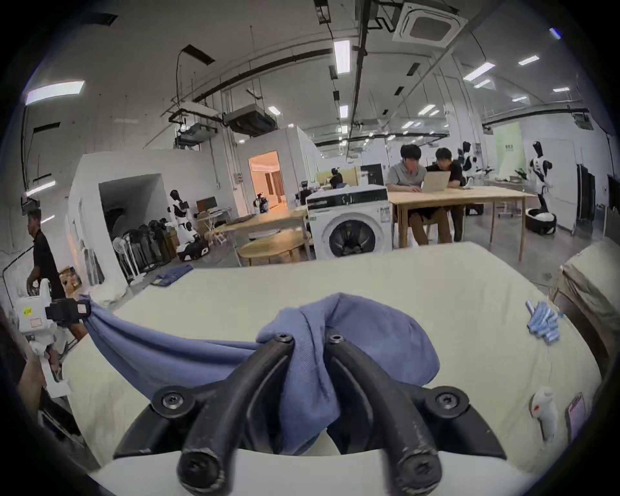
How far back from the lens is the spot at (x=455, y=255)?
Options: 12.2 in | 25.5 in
25.5 in
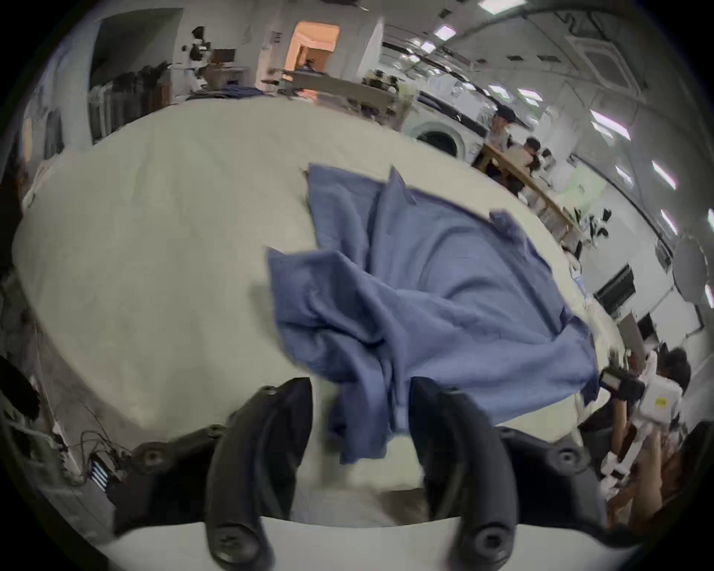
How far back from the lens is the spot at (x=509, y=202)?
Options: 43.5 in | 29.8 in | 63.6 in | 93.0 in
29.8 in
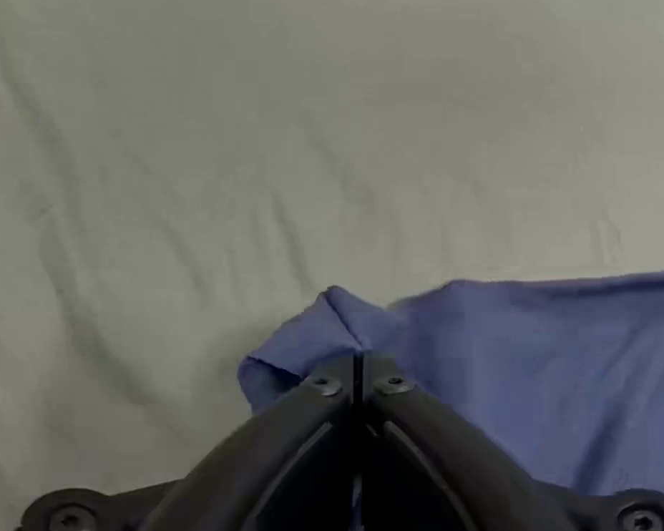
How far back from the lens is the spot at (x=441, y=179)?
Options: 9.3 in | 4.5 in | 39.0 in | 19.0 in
9.3 in
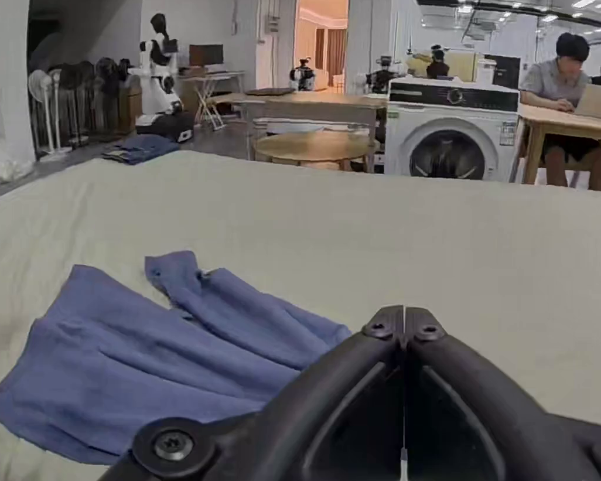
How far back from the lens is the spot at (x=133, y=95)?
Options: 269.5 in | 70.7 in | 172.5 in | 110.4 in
172.5 in
